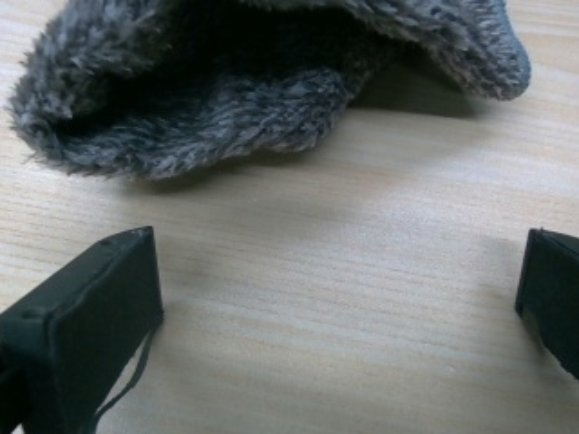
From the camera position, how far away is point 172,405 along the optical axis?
0.090m

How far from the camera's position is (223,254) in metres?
0.105

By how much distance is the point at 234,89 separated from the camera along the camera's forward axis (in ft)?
0.318

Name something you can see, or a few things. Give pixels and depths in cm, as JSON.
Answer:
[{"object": "desk", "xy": [328, 225], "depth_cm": 10.8}, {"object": "grey knit hat", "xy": [236, 82], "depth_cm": 9.8}]

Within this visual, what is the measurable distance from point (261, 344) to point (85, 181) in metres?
0.070

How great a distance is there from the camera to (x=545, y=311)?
7.7cm

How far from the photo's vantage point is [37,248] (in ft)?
0.354

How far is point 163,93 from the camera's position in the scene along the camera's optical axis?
0.338 feet

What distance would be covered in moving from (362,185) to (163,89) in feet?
0.196

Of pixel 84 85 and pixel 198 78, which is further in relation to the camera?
pixel 198 78

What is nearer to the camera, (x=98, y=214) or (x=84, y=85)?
(x=84, y=85)

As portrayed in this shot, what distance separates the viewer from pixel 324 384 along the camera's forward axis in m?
0.090

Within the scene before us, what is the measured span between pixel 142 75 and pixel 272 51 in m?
0.034

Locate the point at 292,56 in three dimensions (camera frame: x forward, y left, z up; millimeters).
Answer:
(101, -1, 41)

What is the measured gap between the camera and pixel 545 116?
12.3 centimetres

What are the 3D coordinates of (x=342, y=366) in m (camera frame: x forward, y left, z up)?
(0.092, -0.013, -0.035)

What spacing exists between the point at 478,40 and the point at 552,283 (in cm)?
5.9
